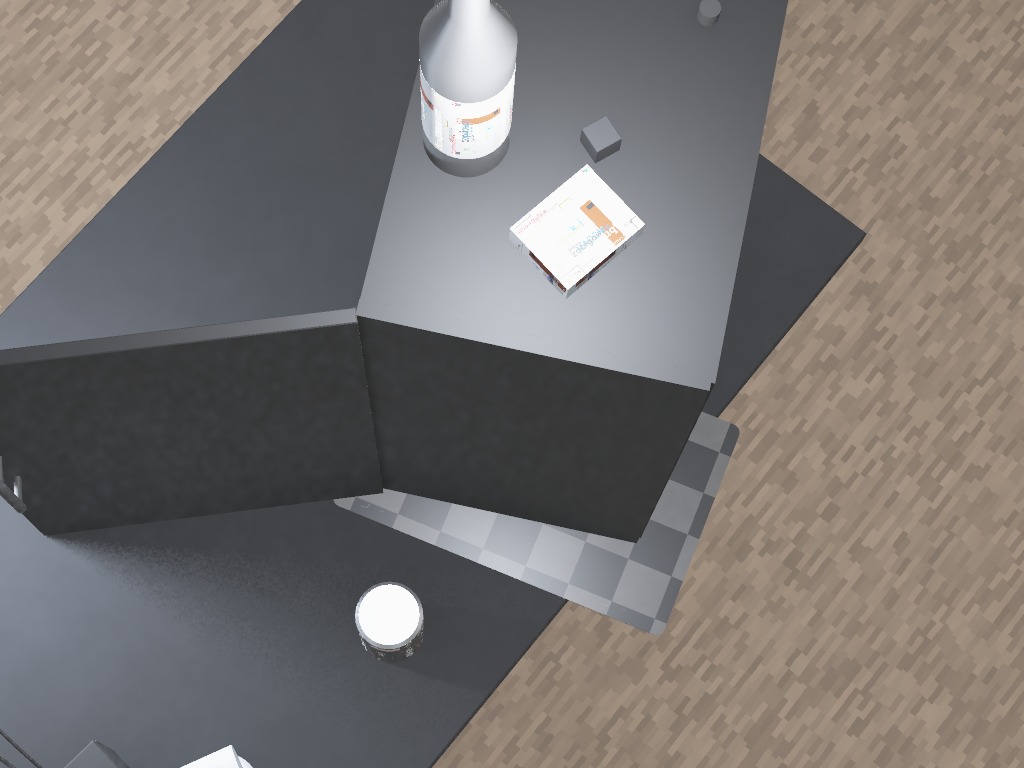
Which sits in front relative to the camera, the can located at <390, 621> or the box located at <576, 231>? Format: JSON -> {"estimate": "box"}
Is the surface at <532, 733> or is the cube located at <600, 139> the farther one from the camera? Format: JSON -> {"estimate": "surface at <532, 733>"}
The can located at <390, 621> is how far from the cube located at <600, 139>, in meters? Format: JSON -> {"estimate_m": 0.67}
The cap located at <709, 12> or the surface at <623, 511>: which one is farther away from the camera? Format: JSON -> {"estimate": "surface at <623, 511>"}
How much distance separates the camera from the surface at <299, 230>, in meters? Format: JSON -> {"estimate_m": 2.27}
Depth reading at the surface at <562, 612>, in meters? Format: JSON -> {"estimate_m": 3.08}
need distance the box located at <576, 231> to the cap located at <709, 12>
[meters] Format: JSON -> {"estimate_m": 0.24}
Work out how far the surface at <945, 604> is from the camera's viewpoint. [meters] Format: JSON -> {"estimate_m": 3.10}
